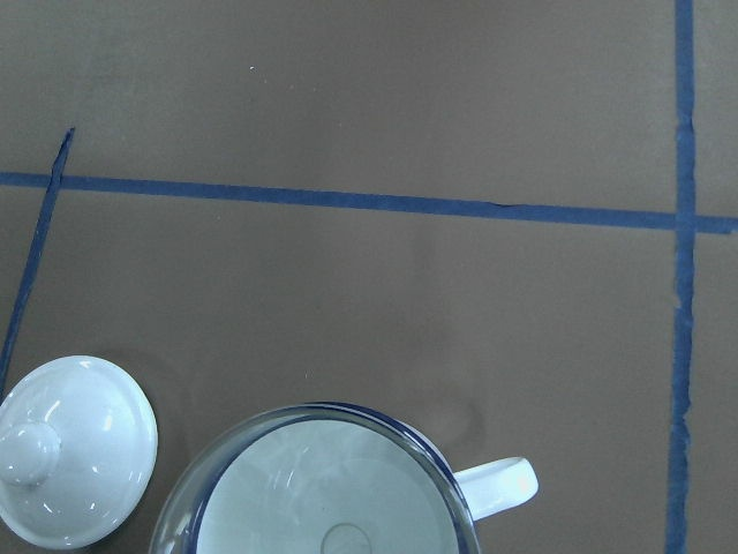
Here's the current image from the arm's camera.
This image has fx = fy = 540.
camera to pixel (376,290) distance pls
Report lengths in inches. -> About 14.2 in.
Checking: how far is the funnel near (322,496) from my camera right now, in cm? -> About 28.7 cm.
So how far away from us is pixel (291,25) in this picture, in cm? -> About 41.1 cm.
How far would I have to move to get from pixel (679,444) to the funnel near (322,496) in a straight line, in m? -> About 0.210 m.
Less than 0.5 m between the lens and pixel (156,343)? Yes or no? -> Yes.
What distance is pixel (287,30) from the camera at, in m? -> About 0.410 m.
